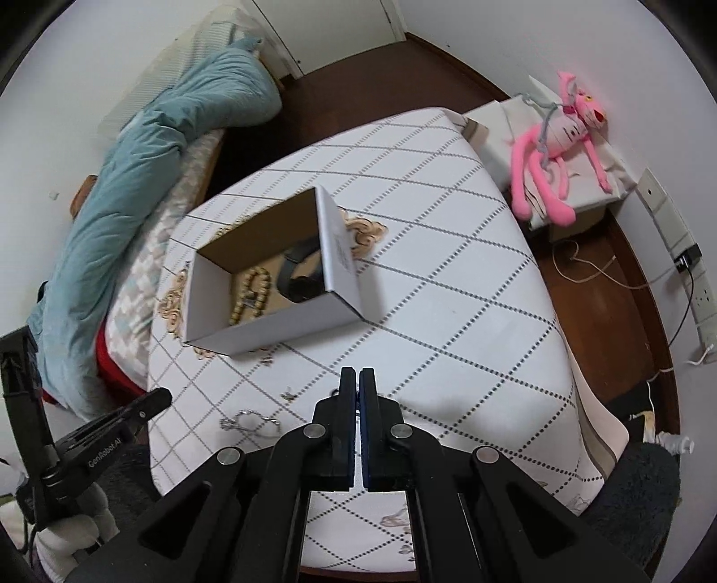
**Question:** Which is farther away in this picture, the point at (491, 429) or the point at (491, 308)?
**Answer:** the point at (491, 308)

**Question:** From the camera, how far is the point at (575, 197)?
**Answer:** 43.9 cm

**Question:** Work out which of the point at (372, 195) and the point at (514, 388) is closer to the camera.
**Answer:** the point at (514, 388)

